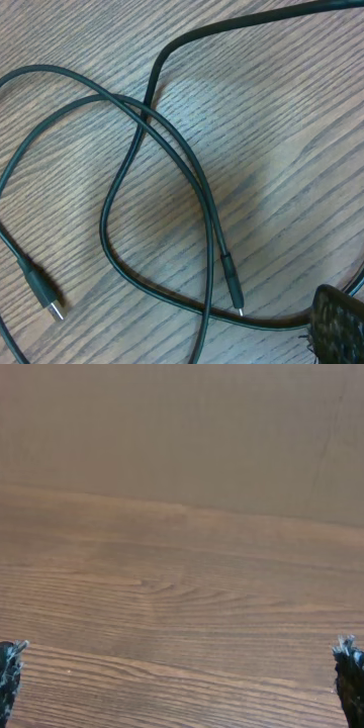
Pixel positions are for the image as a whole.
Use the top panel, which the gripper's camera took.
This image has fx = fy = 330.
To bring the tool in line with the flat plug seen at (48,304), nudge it left.
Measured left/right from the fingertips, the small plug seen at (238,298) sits 5 cm right.
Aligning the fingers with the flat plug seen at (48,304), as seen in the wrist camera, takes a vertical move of 9 cm down.
